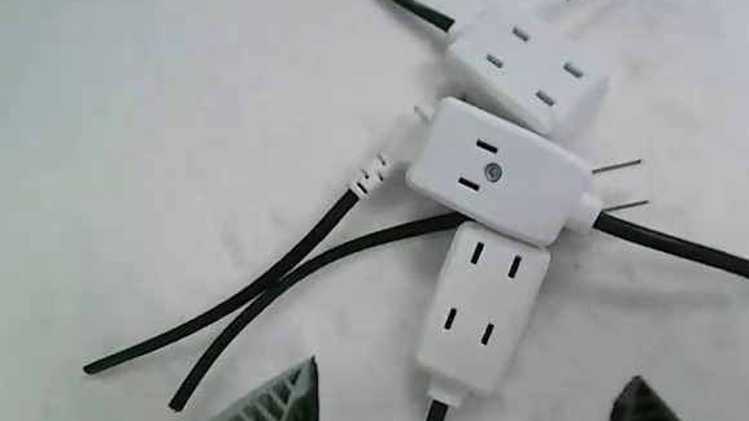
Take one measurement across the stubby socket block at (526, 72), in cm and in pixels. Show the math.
Real span ≈ 5.0 cm
Opposite edges: (460, 35), (595, 111)
Span in the image = √((595 - 460)² + (111 - 35)²) = 155 px
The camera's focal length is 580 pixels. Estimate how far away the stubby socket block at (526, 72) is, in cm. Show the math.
Distance from the camera = focal length × real span / span in the image = 580 × 5.0 / 155 = 18.7 cm
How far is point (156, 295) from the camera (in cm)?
22.5
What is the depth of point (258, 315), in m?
0.214
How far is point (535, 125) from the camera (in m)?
0.184
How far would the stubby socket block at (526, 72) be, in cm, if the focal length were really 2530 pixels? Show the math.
Distance from the camera = focal length × real span / span in the image = 2530 × 5.0 / 155 = 81.6 cm
